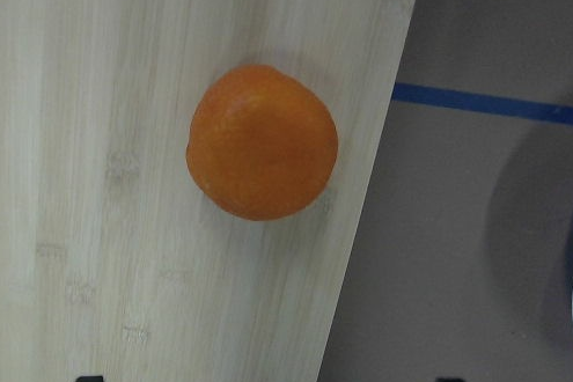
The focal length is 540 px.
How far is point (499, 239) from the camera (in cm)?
33.0
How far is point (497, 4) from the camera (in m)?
0.279
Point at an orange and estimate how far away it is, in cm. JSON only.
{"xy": [262, 144], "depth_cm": 23.6}
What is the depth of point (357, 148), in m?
0.302
